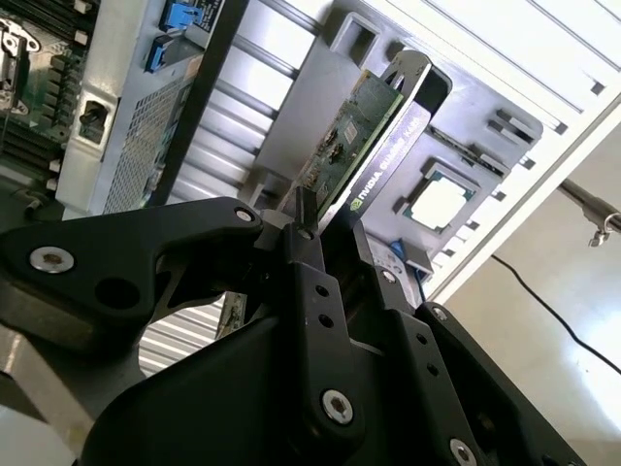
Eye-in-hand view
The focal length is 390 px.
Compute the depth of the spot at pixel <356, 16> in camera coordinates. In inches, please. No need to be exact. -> The spot at pixel <356, 16> sits about 12 inches away.
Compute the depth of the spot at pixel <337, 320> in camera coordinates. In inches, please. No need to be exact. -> The spot at pixel <337, 320> sits about 3 inches away.
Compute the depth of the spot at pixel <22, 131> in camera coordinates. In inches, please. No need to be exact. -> The spot at pixel <22, 131> sits about 13 inches away.
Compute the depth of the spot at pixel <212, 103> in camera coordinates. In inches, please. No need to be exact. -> The spot at pixel <212, 103> sits about 13 inches away.
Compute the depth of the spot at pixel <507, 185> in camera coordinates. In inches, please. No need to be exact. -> The spot at pixel <507, 185> sits about 15 inches away.
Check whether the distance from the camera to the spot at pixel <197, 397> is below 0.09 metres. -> yep
